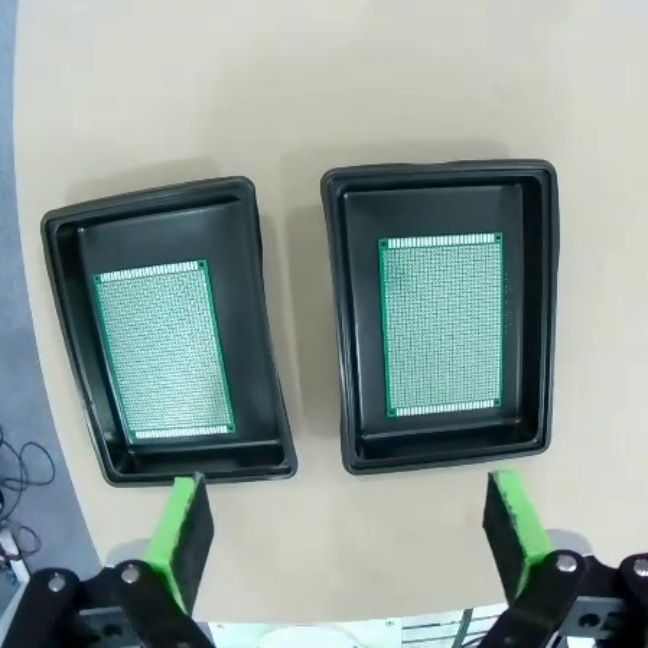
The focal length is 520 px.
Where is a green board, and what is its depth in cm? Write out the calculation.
Position in the image: (442, 282)
Edge pixels: (439, 237), (449, 411)
Size in pixels = sqrt((449 - 439)^2 + (411 - 237)^2) = 174 px
Real size ≈ 11.8 cm
Depth = focal length * real size / size in pixels = 520 * 11.8 / 174 = 35.3 cm
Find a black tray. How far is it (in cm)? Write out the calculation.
Position in the image: (394, 201)
Edge pixels: (336, 321), (555, 304)
Size in pixels = sqrt((555 - 336)^2 + (321 - 304)^2) = 220 px
Real size ≈ 13.5 cm
Depth = focal length * real size / size in pixels = 520 * 13.5 / 220 = 31.9 cm
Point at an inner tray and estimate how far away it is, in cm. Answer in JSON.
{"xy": [182, 244], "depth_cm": 31.1}
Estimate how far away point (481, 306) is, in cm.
33.1
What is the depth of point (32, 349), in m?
1.225
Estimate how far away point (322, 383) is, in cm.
34.1
